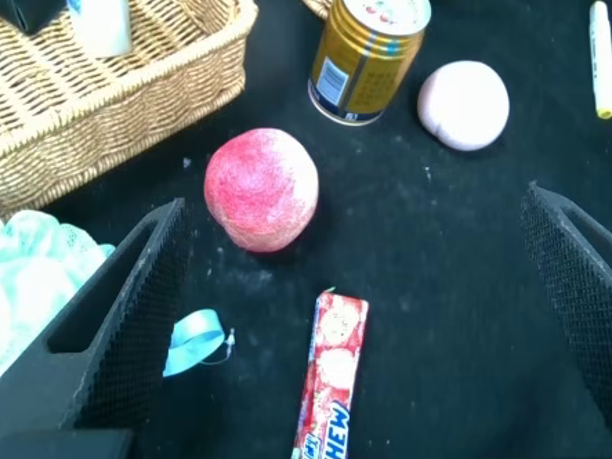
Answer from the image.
Measured in 3D, the distance from point column 498, row 80 to point column 220, row 310 is twenty-seven centimetres.
From where the picture was taken, point column 415, row 166 is about thirty-four centimetres away.
Relative to the camera, point column 83, row 403 sits at a depth of seven centimetres.
Point column 301, row 127 has a depth from the camera of thirty-three centimetres.
Comparing point column 220, row 310 and point column 498, row 80, the smaller distance from the camera belongs to point column 220, row 310.
